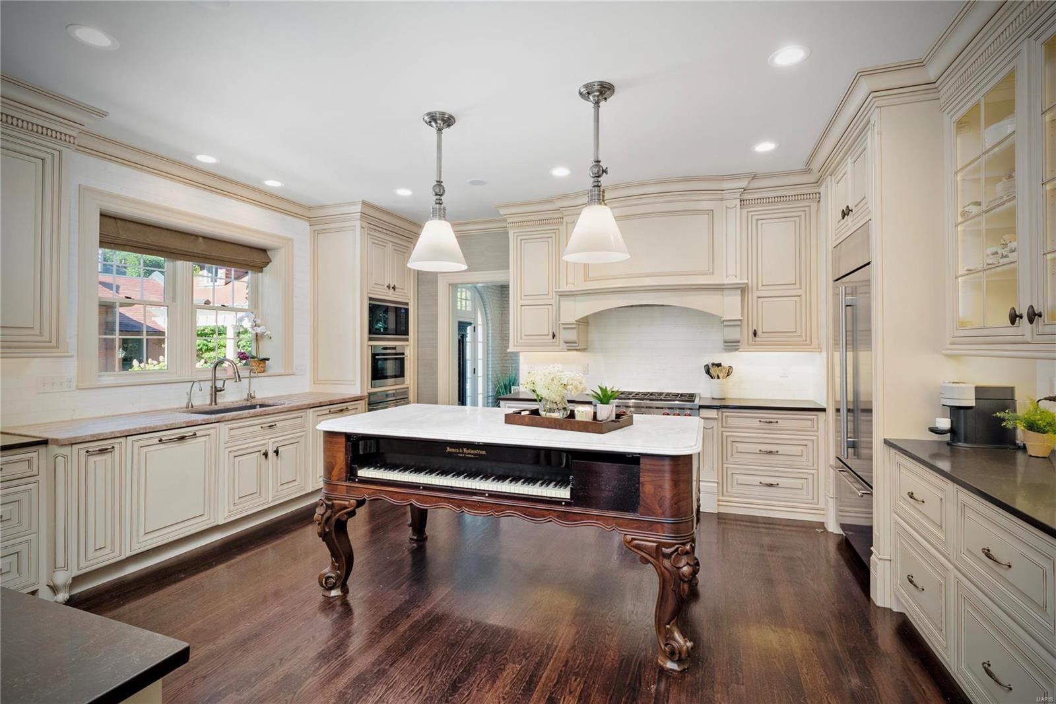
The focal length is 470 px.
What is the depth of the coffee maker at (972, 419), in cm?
238.6
